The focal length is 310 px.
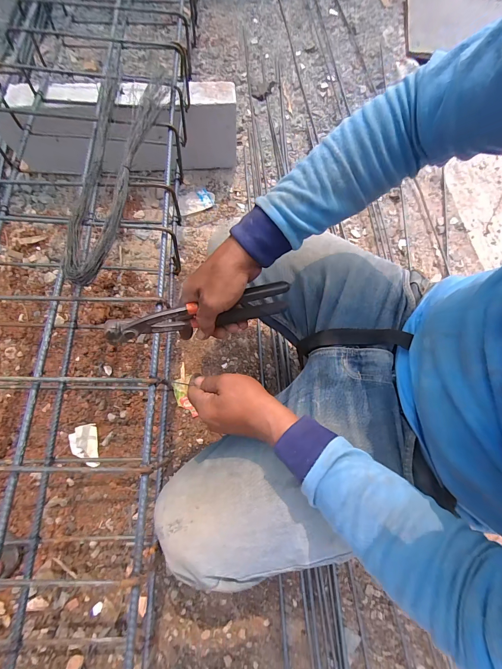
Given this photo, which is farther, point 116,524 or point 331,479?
point 116,524

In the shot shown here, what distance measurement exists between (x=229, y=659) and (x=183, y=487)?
0.39 meters

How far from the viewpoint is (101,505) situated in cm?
58.9

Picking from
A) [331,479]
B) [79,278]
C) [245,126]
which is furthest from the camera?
[245,126]

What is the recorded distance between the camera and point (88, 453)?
61.2 centimetres

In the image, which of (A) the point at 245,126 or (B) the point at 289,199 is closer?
(B) the point at 289,199

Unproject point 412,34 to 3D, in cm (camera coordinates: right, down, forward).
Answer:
(61.1, -113.6, 115.6)

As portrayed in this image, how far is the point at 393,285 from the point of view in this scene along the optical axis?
0.44 metres

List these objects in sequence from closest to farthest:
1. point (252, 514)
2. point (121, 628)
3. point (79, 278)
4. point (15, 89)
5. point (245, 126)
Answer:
point (252, 514)
point (79, 278)
point (121, 628)
point (15, 89)
point (245, 126)

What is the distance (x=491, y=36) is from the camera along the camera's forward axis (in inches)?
8.53

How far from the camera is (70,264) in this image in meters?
0.43

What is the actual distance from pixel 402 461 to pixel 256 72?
51.45 inches

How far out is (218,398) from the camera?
354 mm

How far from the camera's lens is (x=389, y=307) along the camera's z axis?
418 mm

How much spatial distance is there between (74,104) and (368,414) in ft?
3.02

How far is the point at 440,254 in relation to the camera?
828 mm

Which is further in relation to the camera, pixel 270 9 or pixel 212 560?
pixel 270 9

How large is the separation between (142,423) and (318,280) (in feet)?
1.54

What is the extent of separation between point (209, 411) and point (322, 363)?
0.16m

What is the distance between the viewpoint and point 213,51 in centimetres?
113.6

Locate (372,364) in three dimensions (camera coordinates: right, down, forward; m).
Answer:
(0.150, 0.037, 0.378)

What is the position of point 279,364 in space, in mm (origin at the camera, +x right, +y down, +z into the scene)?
(67, 72, 720)

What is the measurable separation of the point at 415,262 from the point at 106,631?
40.17 inches
